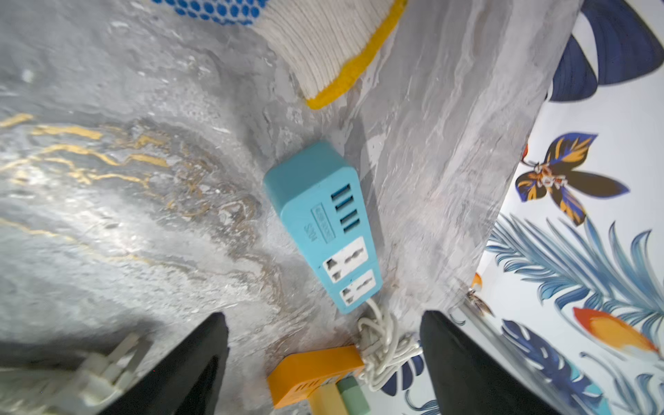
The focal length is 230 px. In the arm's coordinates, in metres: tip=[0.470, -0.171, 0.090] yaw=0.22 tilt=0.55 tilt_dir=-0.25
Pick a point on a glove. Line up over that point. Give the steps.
Glove: pixel (323, 46)
Going straight down, the gripper lands at: (266, 203)
Gap right in the image ≈ 0.038 m
Gap up in the image ≈ 0.080 m
Image right, in the arm's axes = (cos(yaw), sin(yaw)) = (cos(0.22), sin(0.22)) = (0.976, 0.218)
Image up, in the arm's axes = (-sin(yaw), cos(yaw)) = (-0.218, 0.976)
Move = gap right * image right + gap up * image up = 0.038 * (0.976, 0.218) + 0.080 * (-0.218, 0.976) = (0.020, 0.086) m
Goal = tip + move = (0.470, -0.171) + (0.020, 0.086) = (0.490, -0.085) m
Distance to move = sqrt(0.020^2 + 0.086^2) = 0.088 m
Lined up before the move (within 0.02 m)? 0.088 >= 0.02, so no
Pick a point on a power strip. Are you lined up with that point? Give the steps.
Power strip: pixel (316, 200)
Going straight down, the gripper lands at: (266, 203)
Gap right in the image ≈ 0.021 m
Gap up in the image ≈ 0.017 m
Image right, in the arm's axes = (cos(yaw), sin(yaw)) = (cos(0.22), sin(0.22)) = (0.976, 0.218)
Image up, in the arm's axes = (-sin(yaw), cos(yaw)) = (-0.218, 0.976)
Move = gap right * image right + gap up * image up = 0.021 * (0.976, 0.218) + 0.017 * (-0.218, 0.976) = (0.017, 0.021) m
Goal = tip + move = (0.470, -0.171) + (0.017, 0.021) = (0.487, -0.150) m
Distance to move = sqrt(0.017^2 + 0.021^2) = 0.027 m
Lined up (within 0.02 m)? 0.027 >= 0.02, so no
